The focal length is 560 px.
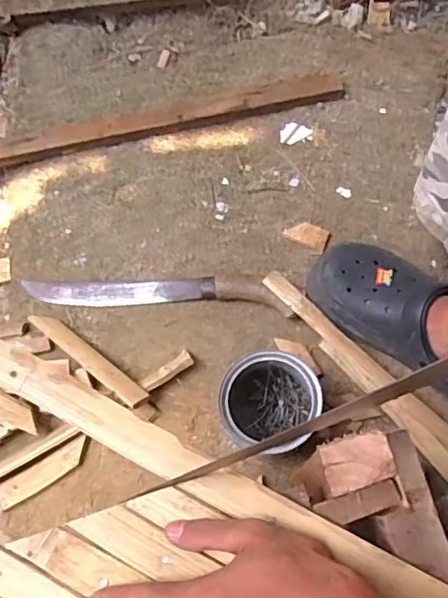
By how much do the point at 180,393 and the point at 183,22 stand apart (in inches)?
21.99

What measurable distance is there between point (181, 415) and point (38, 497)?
193 millimetres

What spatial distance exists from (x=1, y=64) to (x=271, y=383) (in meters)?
0.615

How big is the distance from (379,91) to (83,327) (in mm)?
538

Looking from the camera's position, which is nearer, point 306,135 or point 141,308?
point 141,308

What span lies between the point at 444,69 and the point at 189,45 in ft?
1.249

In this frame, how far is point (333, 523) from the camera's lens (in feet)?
1.225

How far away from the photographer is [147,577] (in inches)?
14.56

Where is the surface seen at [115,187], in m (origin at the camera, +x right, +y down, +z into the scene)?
(-0.144, -0.147, 0.805)

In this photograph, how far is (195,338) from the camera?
71.9cm

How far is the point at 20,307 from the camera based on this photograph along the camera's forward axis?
75.4 cm

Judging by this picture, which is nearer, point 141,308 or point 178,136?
point 141,308

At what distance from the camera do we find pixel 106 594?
359 millimetres

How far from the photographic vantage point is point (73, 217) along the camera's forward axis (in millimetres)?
793

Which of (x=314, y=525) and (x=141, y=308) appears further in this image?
(x=141, y=308)

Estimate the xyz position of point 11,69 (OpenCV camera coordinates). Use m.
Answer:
(-0.299, -0.322, 0.886)

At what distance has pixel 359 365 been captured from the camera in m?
0.669

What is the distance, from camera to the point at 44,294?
753 mm

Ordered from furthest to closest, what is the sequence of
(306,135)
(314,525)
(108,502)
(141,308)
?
1. (306,135)
2. (141,308)
3. (108,502)
4. (314,525)

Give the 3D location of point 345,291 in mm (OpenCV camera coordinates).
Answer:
(144, -7, 656)

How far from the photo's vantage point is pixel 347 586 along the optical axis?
0.310m

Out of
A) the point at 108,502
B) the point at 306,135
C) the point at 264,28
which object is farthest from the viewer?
the point at 264,28

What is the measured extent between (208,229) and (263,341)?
0.559 feet
